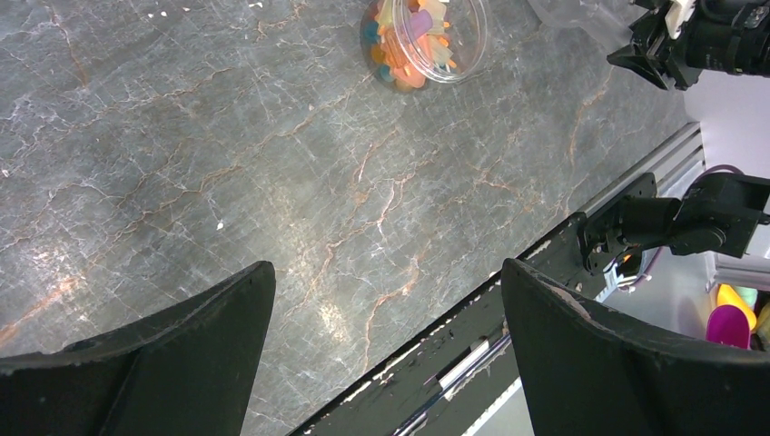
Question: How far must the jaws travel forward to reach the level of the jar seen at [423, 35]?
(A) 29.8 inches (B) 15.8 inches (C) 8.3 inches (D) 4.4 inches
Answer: C

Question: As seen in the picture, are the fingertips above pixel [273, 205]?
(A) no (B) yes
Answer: A

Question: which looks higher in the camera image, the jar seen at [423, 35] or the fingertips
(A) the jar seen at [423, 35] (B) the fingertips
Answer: A

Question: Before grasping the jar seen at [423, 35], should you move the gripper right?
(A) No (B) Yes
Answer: B

